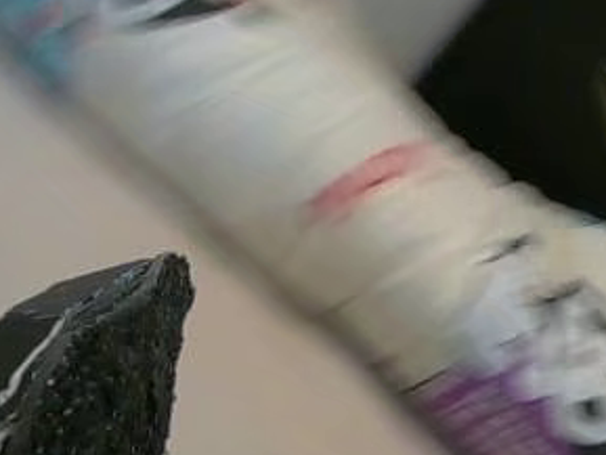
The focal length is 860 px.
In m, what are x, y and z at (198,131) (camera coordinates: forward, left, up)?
(0.548, 0.066, 0.061)

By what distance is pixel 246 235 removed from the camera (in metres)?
0.55

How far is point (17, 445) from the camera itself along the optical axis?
0.07 m

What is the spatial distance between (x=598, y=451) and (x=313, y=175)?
0.784 feet

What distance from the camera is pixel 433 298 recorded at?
523 millimetres

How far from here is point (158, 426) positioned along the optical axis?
0.10 m

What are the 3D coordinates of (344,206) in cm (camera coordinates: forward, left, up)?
(53.5, -2.6, 1.3)

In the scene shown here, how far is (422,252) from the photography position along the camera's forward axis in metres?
0.52

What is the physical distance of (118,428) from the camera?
0.283 feet

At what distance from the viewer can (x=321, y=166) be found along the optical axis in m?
0.54

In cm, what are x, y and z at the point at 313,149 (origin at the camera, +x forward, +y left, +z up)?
(53.8, -0.7, 4.9)

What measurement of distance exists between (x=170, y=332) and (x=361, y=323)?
0.45 metres

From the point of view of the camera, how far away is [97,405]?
8.1 cm

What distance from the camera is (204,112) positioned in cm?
54.4
